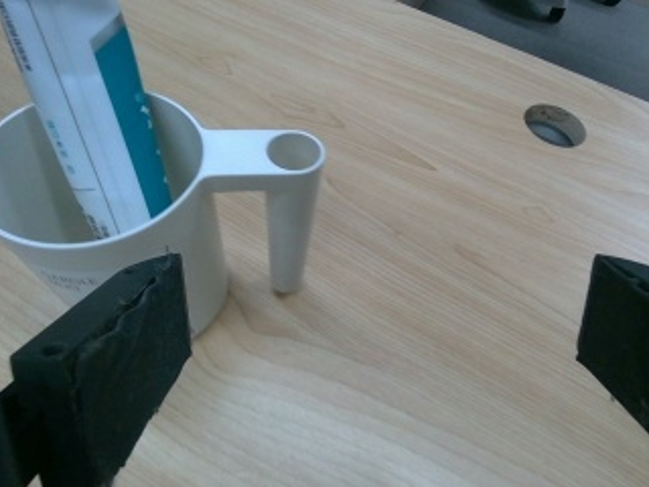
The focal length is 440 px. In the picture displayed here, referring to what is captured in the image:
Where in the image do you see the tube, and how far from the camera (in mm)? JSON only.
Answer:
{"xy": [84, 112], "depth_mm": 155}

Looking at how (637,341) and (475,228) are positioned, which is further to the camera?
(475,228)

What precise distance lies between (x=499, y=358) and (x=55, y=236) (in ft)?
0.70

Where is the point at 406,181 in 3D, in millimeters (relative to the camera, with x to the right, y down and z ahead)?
(54, -41, 288)

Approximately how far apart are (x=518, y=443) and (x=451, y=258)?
0.10 meters

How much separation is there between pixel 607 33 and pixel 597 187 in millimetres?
1732

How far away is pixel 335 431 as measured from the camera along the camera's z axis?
0.20 meters

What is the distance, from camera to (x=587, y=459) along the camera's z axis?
0.653 feet

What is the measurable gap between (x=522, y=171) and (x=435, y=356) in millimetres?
158

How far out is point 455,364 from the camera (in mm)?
220

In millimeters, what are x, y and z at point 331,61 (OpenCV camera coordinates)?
(6, -147, 356)

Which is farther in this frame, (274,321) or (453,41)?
(453,41)

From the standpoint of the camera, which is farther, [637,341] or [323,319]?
[323,319]

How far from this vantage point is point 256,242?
25.2cm

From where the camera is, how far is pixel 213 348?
21.6 cm

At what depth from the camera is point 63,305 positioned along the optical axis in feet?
0.72

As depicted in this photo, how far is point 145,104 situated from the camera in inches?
6.55

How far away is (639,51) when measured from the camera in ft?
5.08

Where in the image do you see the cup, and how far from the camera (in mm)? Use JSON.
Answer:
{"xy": [193, 256], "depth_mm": 167}
